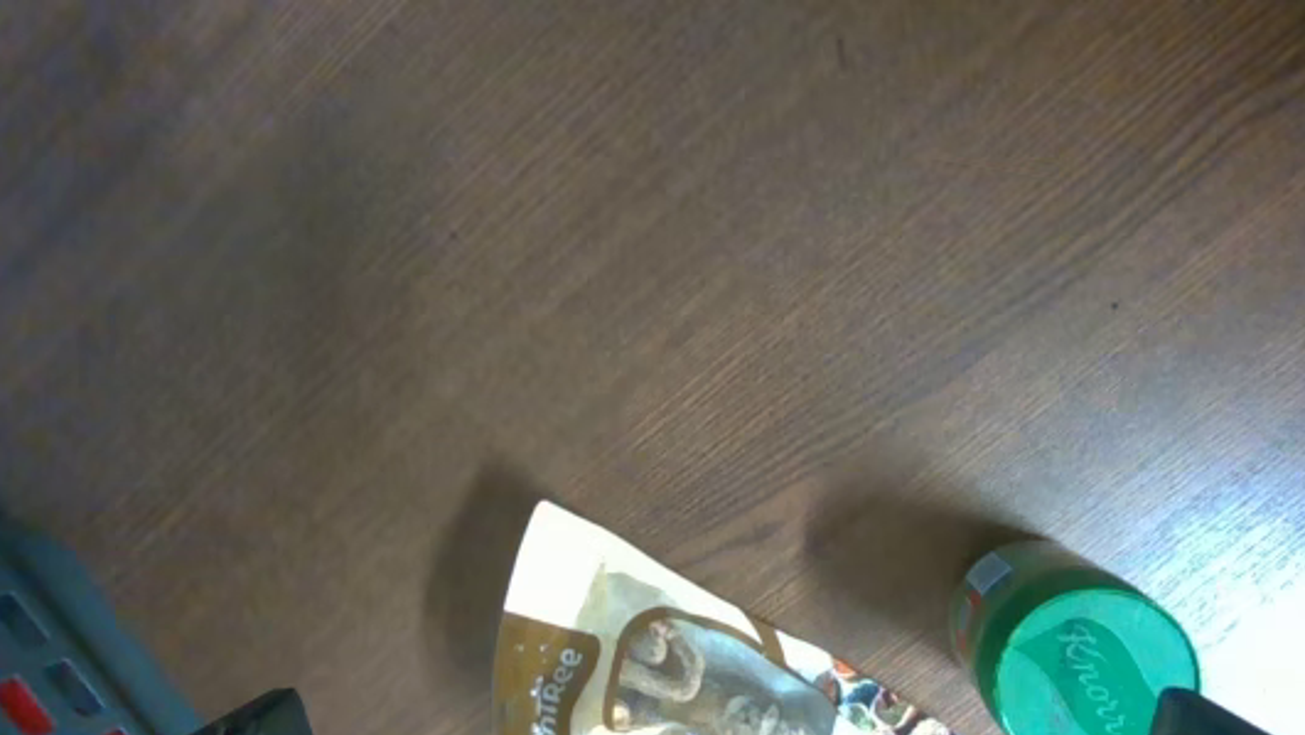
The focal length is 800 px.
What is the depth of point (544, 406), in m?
0.35
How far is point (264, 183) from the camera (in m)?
0.35
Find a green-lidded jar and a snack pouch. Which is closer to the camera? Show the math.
Green-lidded jar: pixel (1075, 652), depth ≈ 25.4 cm
Snack pouch: pixel (672, 701), depth ≈ 31.4 cm
Depths: 25.4 < 31.4
Closer: green-lidded jar
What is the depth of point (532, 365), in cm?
34.7
